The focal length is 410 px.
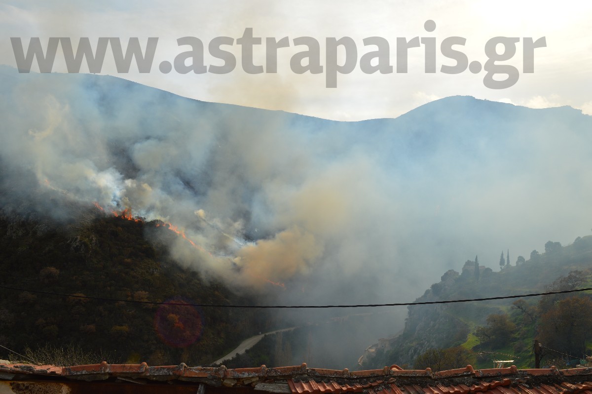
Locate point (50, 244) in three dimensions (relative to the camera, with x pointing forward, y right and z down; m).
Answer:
(69.75, -41.70, 8.09)

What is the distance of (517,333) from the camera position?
64.2 metres

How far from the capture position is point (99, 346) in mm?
57062

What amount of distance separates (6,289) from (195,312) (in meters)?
29.6

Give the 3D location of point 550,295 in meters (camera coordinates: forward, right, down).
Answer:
(63.75, 39.57, 15.36)

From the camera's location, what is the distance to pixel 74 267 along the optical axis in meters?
68.6

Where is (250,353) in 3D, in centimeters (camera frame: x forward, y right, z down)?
(7575, -833, 2890)

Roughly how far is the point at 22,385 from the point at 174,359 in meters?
56.3

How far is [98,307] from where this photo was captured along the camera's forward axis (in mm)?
63062

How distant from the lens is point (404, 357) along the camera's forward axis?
76.3 metres

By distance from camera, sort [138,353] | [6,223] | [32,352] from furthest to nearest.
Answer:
1. [6,223]
2. [138,353]
3. [32,352]

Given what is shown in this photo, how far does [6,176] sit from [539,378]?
90.5 meters

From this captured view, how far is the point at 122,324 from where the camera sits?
201 feet

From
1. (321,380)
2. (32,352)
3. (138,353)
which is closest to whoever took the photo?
(321,380)

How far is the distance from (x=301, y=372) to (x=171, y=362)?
5575 centimetres

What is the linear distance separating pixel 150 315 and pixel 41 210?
28462 mm

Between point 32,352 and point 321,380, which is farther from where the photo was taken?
point 32,352

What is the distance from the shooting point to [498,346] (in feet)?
206

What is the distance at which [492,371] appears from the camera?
11289mm

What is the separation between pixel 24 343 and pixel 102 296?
49.6ft

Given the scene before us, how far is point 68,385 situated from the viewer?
10414mm

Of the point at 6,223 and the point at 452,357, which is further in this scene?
the point at 6,223
